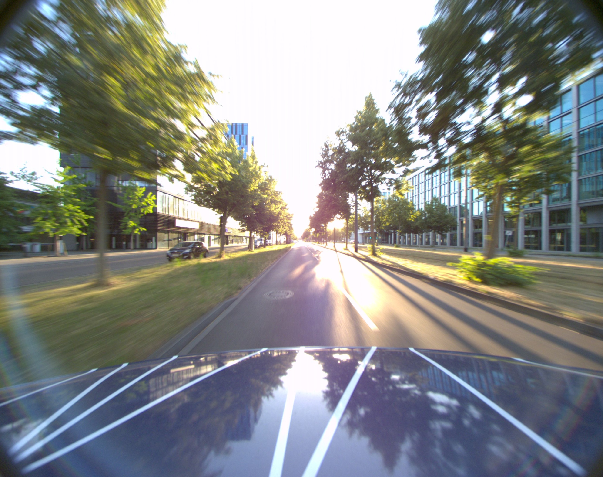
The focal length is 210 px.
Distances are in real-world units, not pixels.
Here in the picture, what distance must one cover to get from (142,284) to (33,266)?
11.6 meters

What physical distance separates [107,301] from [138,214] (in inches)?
1030

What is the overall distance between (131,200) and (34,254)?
9575 mm

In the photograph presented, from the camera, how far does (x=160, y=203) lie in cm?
2960

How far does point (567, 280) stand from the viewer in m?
7.61

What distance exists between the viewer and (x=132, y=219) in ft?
84.1

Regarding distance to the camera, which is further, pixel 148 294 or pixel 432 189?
pixel 432 189

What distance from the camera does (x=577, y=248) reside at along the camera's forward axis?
3106 cm

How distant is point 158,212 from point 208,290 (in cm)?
2802

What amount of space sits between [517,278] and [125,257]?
24.8 m

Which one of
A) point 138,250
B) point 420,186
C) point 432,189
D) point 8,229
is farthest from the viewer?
point 420,186

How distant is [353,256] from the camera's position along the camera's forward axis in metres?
17.8

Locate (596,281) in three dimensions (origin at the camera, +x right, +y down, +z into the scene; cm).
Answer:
(1056, 144, 762)

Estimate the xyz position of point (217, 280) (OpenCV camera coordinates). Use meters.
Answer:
(-3.21, 1.49, 8.01)

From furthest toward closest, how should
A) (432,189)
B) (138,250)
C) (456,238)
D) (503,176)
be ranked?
(432,189)
(456,238)
(138,250)
(503,176)

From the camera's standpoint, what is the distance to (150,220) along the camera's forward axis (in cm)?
3384

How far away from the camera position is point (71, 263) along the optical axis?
46.0ft

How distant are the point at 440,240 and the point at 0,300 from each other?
240 ft

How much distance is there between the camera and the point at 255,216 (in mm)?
23851

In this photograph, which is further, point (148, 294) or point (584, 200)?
point (584, 200)

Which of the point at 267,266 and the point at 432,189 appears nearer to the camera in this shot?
the point at 267,266

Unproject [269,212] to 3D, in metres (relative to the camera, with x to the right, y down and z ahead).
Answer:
(-3.67, -3.10, 23.38)

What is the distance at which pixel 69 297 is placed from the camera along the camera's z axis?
583 centimetres
